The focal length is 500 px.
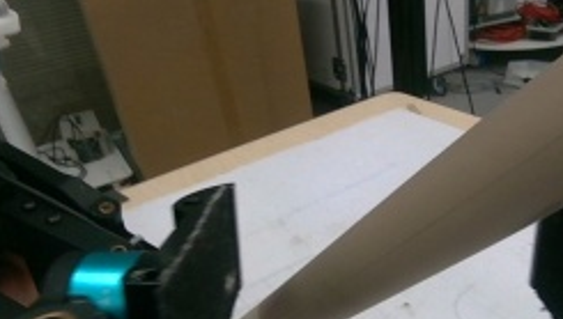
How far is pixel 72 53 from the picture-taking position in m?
2.333

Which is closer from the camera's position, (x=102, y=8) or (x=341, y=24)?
(x=102, y=8)

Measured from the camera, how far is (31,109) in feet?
7.655

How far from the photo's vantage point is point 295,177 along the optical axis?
55.4cm

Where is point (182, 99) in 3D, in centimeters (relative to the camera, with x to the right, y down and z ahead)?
(-36.0, -21.7, 192.3)

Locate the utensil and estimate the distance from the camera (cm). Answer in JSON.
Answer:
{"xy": [538, 141], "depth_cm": 6.4}

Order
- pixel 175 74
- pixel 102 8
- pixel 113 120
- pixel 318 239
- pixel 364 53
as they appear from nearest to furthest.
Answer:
pixel 318 239, pixel 364 53, pixel 102 8, pixel 175 74, pixel 113 120

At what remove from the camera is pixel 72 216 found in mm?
178

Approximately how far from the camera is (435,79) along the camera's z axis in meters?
2.592

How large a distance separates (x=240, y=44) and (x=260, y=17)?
0.127m

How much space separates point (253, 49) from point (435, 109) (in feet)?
4.373

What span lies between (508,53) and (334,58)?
1.162 metres

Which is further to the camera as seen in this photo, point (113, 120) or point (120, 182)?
point (113, 120)

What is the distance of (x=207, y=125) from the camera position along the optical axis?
6.523ft

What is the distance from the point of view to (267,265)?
41.7 cm

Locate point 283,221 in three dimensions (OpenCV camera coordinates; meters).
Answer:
(0.003, 0.060, 0.475)

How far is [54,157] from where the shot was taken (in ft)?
7.185

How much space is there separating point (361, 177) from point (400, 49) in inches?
41.05
